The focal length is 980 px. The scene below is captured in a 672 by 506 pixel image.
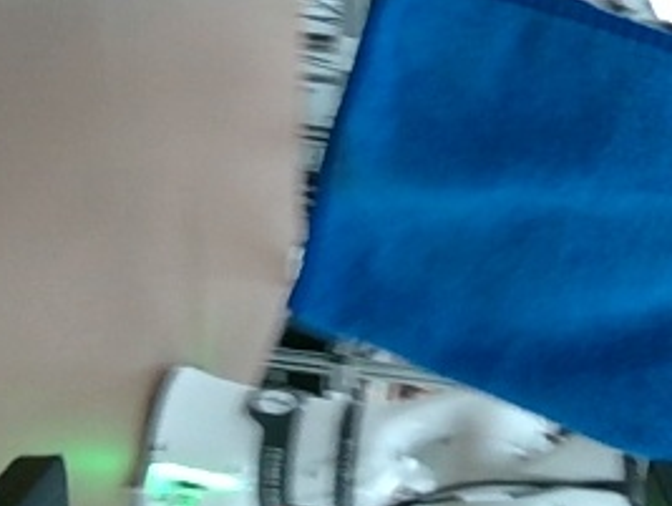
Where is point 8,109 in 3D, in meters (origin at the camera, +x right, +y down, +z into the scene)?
(-0.209, -0.093, 0.637)

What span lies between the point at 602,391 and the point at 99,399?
0.66m

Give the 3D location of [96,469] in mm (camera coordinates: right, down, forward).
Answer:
(-201, 181, 871)

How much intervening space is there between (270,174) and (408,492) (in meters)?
0.51

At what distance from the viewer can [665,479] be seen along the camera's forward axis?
14.2 cm

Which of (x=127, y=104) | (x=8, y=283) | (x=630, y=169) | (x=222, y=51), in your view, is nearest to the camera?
(x=630, y=169)

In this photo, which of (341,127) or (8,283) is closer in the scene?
(341,127)

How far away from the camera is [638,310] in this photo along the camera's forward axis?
0.26 m

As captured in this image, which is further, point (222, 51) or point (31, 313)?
point (222, 51)

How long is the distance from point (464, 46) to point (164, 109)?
704 mm

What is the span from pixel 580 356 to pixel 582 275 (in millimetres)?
22

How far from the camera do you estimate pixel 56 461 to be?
15.7 centimetres

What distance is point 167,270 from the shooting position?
99.3cm

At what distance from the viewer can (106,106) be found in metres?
0.79

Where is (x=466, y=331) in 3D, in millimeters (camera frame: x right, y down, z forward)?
(36, 21, 268)

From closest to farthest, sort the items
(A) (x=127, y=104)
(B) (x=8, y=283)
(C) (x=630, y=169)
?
(C) (x=630, y=169) → (B) (x=8, y=283) → (A) (x=127, y=104)

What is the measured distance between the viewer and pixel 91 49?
0.75m

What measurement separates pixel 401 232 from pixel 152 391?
2.502 feet

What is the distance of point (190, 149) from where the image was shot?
1018 millimetres

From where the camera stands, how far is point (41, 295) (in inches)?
28.37

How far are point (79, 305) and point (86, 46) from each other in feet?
0.66

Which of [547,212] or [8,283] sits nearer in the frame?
[547,212]

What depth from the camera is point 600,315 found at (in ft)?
0.85
